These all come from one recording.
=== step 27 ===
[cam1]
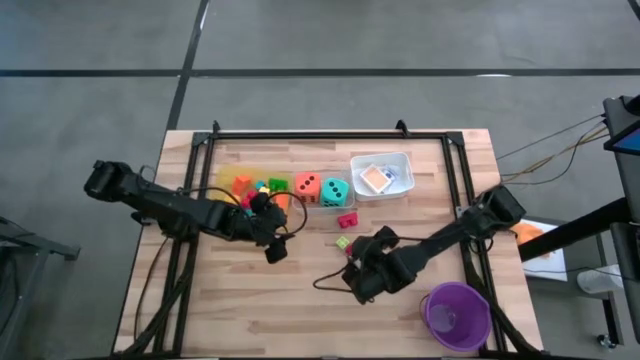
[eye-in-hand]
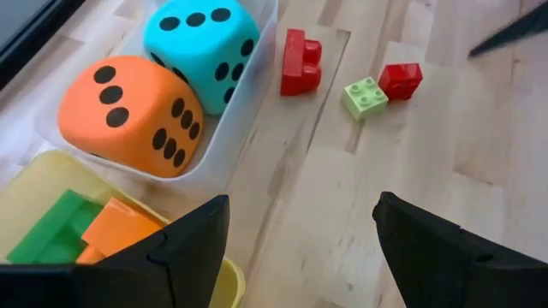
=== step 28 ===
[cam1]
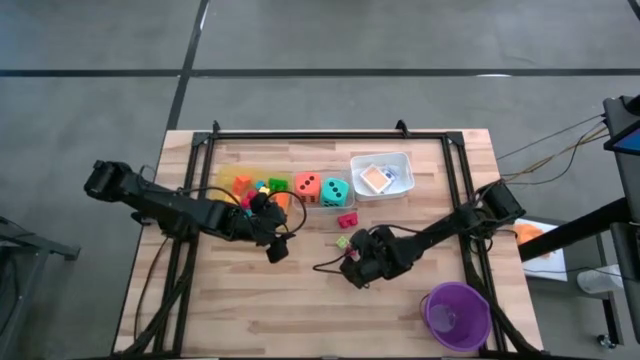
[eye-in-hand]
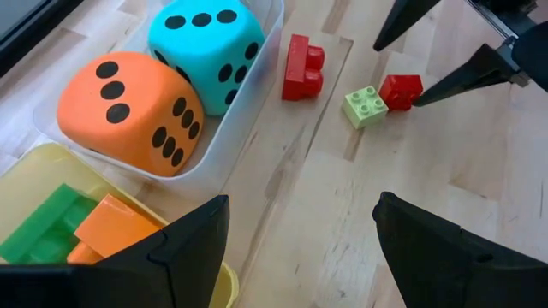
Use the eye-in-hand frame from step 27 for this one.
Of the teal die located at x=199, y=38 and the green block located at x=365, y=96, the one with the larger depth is the green block.
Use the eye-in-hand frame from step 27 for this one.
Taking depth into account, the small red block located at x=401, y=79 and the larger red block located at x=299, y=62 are 3.9 inches apart.
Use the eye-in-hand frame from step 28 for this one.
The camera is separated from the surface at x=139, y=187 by 10.2 inches.
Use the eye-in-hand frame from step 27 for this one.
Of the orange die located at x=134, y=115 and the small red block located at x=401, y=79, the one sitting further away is the small red block.
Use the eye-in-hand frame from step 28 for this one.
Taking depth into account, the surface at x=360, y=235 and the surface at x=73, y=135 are 9.1 inches apart.
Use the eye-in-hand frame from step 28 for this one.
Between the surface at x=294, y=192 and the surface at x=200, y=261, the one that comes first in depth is the surface at x=200, y=261.
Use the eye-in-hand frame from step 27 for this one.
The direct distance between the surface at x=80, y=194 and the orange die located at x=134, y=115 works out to 4.0 inches.
